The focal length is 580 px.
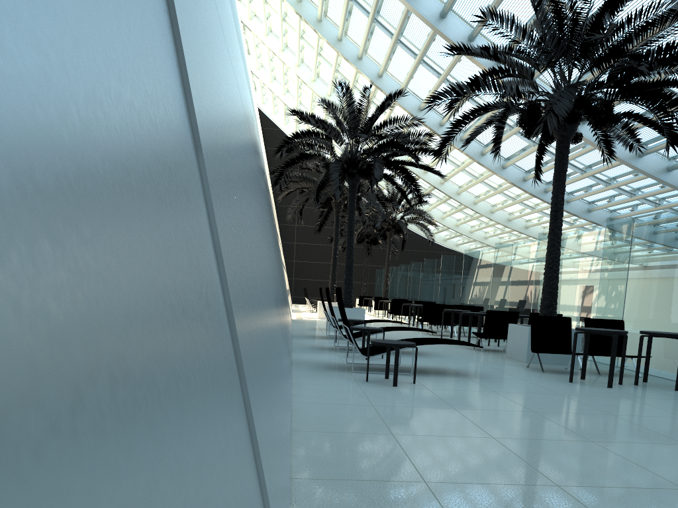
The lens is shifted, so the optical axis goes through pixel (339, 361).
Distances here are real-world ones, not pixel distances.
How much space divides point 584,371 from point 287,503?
695cm

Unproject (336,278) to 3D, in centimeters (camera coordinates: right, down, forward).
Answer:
(-11, -314, 2195)

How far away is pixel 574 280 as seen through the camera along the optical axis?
12.3 meters

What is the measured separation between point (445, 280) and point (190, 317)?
826 inches

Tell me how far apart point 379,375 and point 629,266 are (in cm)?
561

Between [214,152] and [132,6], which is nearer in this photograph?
[132,6]

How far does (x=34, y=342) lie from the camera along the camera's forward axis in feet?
1.59

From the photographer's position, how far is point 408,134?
15.0 m

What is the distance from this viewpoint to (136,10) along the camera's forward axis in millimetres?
1210

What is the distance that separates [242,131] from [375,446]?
10.4 feet

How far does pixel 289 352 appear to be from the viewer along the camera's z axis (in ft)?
28.0

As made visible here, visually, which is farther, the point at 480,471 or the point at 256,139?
the point at 256,139

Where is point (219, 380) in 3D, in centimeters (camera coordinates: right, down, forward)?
(-30, 5, 146)

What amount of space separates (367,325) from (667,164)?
9849mm

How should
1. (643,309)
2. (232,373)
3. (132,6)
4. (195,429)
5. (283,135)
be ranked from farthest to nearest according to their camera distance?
1. (283,135)
2. (643,309)
3. (232,373)
4. (132,6)
5. (195,429)

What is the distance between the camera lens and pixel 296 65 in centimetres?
2667

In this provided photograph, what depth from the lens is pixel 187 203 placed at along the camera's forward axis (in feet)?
4.70

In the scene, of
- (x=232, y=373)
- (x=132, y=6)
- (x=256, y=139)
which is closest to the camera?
(x=132, y=6)

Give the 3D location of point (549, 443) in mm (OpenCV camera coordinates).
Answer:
(1663, 649, 4553)

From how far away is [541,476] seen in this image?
368cm

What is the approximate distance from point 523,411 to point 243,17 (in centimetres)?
2674

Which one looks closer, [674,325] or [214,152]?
[214,152]

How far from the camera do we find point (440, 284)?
21560 millimetres
